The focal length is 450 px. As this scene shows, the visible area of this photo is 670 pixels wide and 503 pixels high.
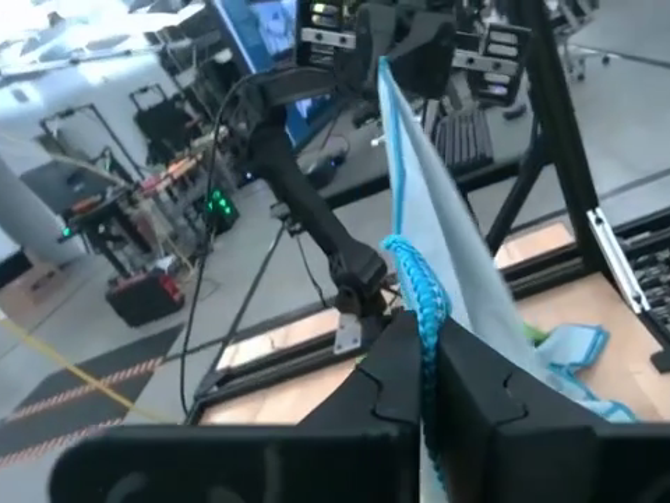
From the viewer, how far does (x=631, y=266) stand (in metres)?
0.629

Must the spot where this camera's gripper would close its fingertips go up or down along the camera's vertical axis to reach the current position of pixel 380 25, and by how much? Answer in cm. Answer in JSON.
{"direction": "up", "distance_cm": 17.9}

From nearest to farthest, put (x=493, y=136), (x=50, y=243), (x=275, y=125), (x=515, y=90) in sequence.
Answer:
(x=515, y=90)
(x=275, y=125)
(x=493, y=136)
(x=50, y=243)

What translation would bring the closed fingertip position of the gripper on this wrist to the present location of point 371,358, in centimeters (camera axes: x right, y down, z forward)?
(-1.5, -0.2, -3.0)

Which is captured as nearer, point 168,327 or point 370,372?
point 370,372

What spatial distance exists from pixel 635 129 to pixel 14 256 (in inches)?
270.59

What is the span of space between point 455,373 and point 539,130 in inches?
23.19

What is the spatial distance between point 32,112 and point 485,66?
6275 millimetres

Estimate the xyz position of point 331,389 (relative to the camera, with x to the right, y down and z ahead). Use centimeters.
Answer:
(-0.4, 22.0, 72.3)

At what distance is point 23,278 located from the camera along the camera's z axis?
6014 mm

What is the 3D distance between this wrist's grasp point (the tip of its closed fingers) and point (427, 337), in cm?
1.8

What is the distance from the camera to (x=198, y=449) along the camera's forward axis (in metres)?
0.036

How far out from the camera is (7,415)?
11.952 feet

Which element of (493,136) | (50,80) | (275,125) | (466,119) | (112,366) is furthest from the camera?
(50,80)

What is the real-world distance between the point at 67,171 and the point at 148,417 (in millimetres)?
2688

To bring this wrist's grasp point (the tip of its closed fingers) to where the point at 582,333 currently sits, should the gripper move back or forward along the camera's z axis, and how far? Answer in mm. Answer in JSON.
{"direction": "forward", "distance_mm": 446}

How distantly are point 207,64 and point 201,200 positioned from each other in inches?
62.76

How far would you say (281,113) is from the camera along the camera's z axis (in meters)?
0.632

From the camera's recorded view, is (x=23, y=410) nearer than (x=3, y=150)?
Yes

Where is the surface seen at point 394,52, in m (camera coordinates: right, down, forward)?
(0.040, -0.133, 0.301)

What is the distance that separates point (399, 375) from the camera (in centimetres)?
7.1

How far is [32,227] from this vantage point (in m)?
6.072

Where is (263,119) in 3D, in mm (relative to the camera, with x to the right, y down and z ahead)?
(-94, -175, 614)

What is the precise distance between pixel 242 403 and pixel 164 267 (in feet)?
11.644

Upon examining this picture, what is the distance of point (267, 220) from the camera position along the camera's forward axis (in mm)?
5068

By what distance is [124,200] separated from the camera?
4605 mm
